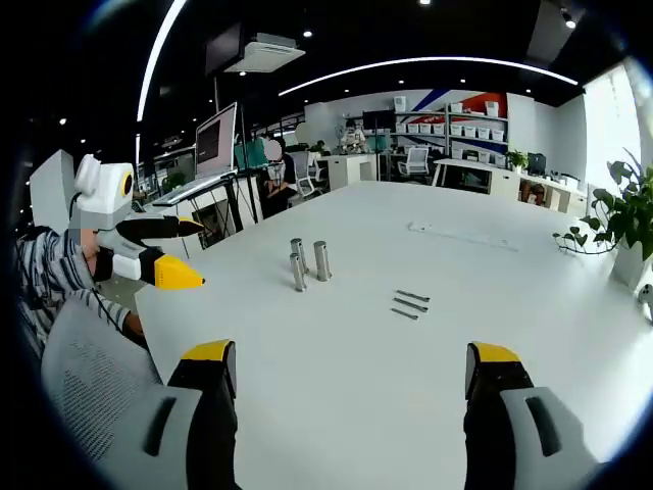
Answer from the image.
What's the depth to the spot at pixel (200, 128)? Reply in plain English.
Maybe 27.1 in.
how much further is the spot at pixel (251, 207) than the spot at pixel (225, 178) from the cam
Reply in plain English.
Just about 58.9 in.
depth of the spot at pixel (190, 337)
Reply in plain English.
About 9.5 in.
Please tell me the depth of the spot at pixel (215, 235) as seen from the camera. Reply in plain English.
Approximately 96.9 in.
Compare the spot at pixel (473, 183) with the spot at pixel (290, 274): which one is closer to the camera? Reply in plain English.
The spot at pixel (290, 274), by the look of it.
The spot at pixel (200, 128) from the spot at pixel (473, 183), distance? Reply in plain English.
About 173.8 in, straight-line.
